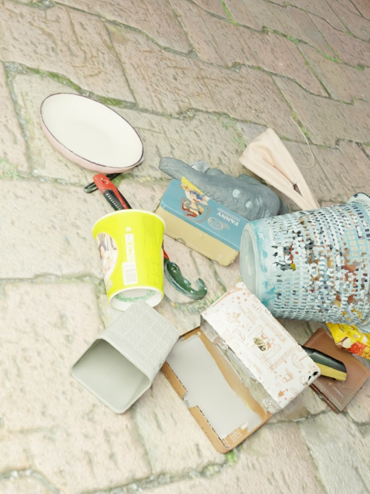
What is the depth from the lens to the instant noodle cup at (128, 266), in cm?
92.9
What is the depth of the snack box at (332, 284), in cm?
119.6
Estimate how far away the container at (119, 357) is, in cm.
82.9
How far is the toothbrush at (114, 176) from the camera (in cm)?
110.5
